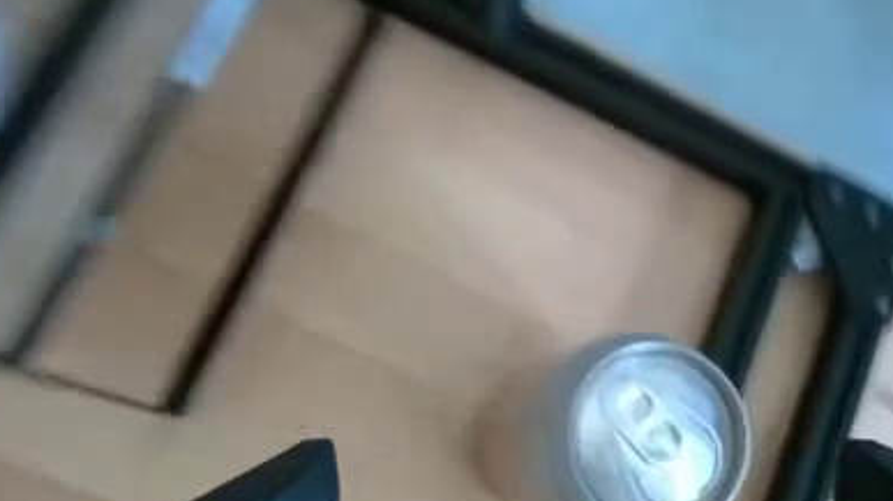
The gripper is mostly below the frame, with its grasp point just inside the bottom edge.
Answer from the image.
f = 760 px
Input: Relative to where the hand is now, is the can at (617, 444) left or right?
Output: right
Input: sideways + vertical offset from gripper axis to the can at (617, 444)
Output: 17 mm to the right and 44 mm down
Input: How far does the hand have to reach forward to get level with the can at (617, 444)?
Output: 102 mm
